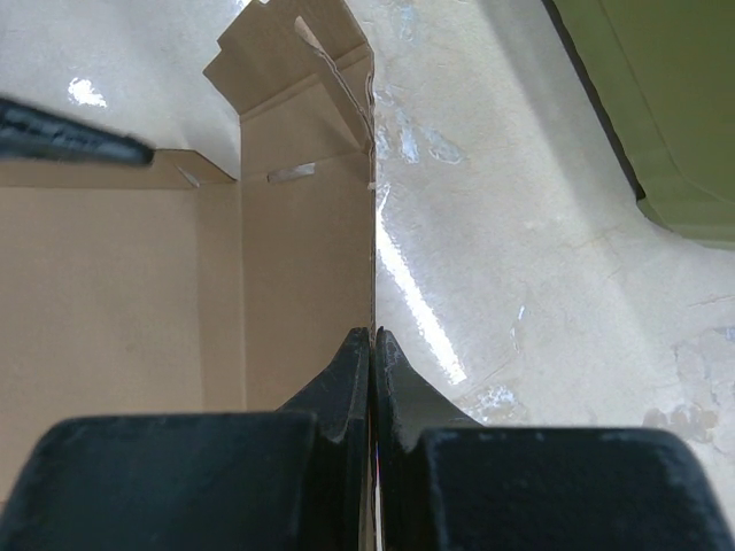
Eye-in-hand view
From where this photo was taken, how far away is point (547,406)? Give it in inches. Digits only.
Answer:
11.9
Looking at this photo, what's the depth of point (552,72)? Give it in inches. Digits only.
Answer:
11.0
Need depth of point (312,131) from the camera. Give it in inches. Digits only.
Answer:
7.0
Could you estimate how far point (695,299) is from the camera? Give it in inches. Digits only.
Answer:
12.1
